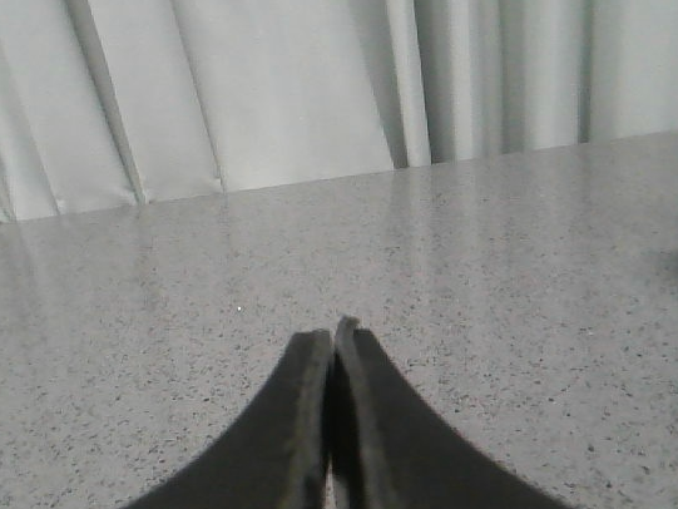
what is distance between the spot at [555, 243] and the spot at [369, 385]
(A) 59.6 cm
(B) 23.2 cm
(C) 37.2 cm

(C)

Tell me the distance from the camera to the spot at [369, 385].
(A) 9.5 cm
(B) 20.5 cm

(A)

Estimate the distance between the camera and the spot at [412, 44].
(A) 65.8 cm
(B) 109.5 cm

(A)

